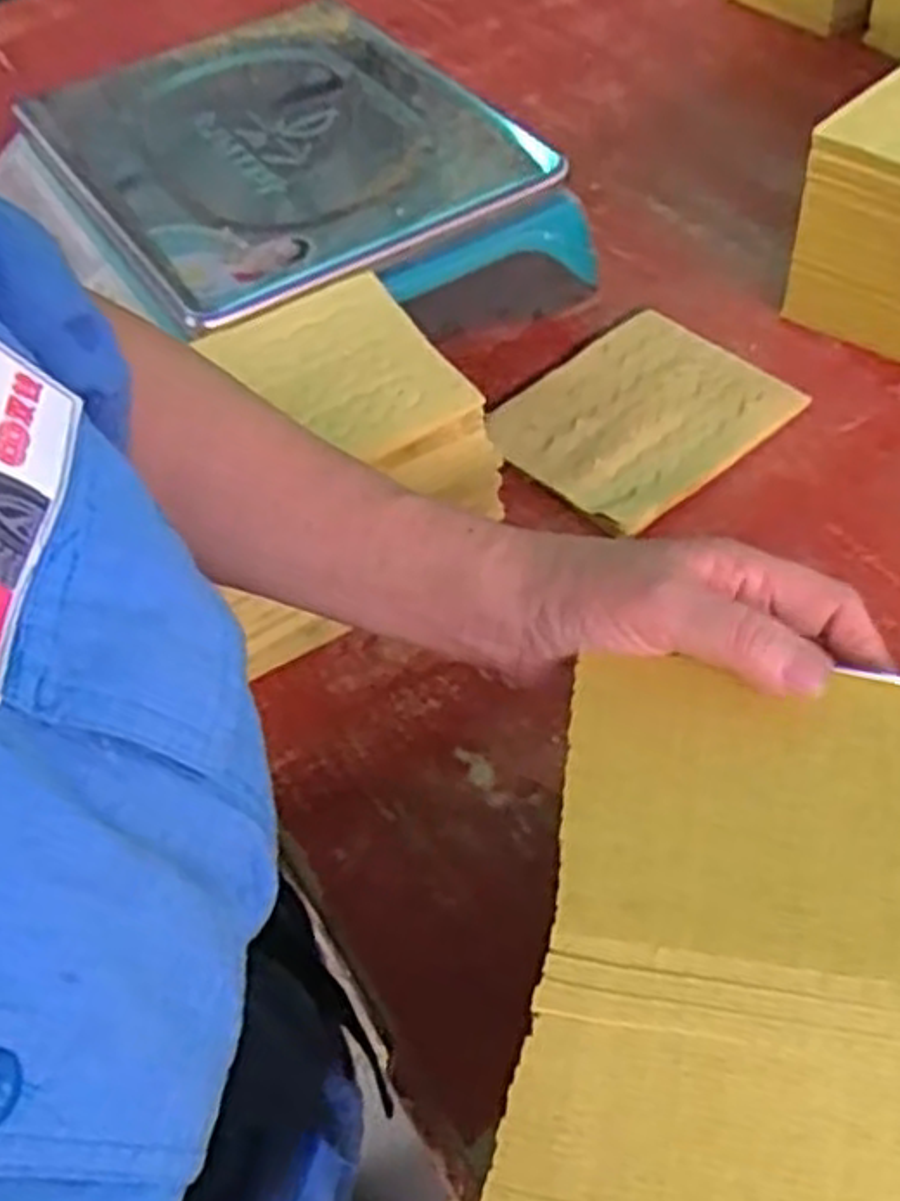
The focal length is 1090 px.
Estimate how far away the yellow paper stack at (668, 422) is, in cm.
61.8
